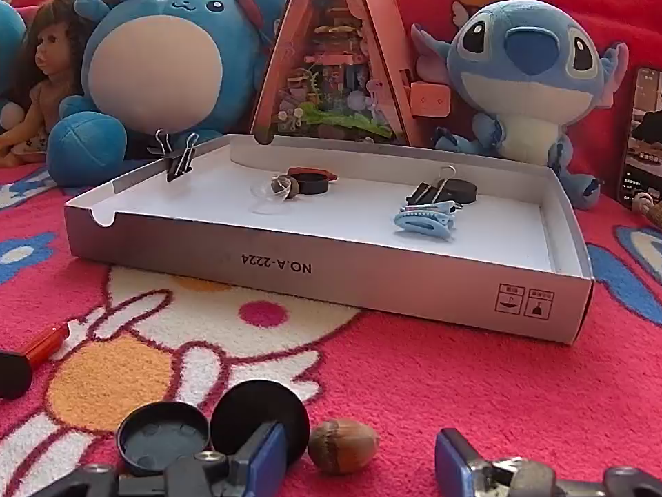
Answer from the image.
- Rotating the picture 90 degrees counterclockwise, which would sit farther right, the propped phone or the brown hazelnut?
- the brown hazelnut
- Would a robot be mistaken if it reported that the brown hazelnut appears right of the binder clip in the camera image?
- no
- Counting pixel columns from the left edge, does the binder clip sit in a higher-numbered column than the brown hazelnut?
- no
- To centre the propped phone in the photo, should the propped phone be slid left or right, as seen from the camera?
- left
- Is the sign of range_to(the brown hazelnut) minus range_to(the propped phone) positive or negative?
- negative
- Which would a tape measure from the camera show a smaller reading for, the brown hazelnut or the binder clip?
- the brown hazelnut
